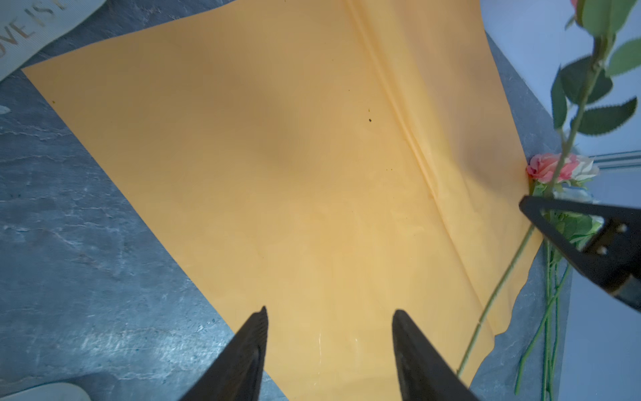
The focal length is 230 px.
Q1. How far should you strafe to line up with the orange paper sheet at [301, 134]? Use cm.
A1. 2.0 cm to the left

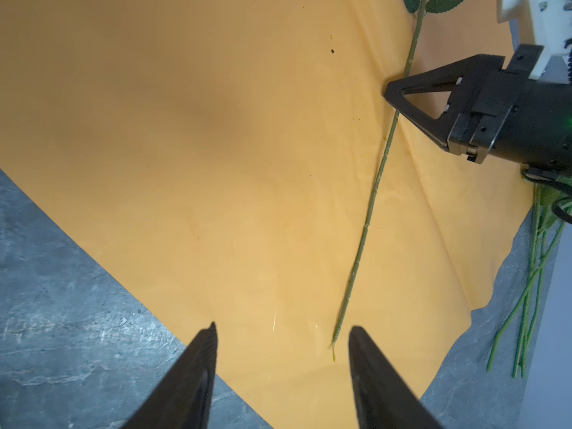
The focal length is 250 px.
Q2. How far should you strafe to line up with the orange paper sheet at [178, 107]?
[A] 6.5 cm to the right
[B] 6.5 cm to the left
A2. B

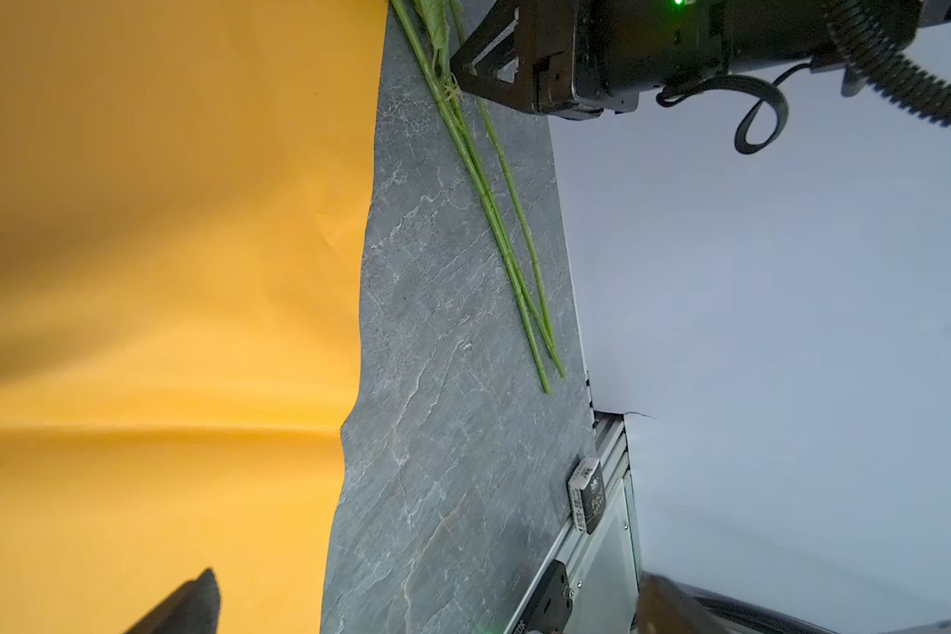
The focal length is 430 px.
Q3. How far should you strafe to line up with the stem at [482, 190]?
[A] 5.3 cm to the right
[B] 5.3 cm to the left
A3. A

